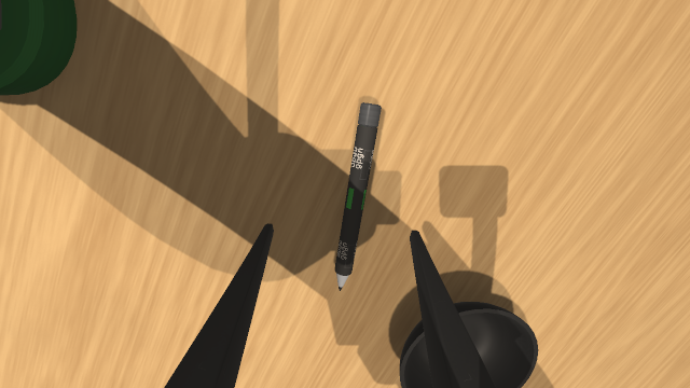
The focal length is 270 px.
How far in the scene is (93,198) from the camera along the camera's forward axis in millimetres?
163

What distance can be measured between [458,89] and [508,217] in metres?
0.095

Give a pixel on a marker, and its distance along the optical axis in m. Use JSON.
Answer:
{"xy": [357, 189], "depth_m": 0.161}

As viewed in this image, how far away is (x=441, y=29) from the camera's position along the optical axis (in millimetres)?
150

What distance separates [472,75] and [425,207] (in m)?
0.084

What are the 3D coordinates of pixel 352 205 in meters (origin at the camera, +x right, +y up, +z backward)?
(0.004, -0.007, -0.165)

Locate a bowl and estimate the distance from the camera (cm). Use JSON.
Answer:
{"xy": [492, 341], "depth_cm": 21.5}

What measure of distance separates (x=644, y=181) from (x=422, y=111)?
0.169 m

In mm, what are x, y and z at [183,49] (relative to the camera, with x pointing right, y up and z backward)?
(-84, 76, -143)

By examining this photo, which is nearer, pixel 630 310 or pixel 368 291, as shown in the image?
pixel 368 291

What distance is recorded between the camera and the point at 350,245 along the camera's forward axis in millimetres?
173

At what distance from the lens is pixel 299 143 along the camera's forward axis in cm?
16.2

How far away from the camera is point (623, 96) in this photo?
0.555 feet

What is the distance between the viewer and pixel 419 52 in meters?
0.152

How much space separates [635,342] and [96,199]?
1.405ft

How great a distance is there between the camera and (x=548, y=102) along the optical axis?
16.7cm

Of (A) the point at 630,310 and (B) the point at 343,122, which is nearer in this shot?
(B) the point at 343,122

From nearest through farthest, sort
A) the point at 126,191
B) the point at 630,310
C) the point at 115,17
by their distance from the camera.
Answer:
the point at 115,17 → the point at 126,191 → the point at 630,310

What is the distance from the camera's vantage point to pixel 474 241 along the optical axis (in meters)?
0.193
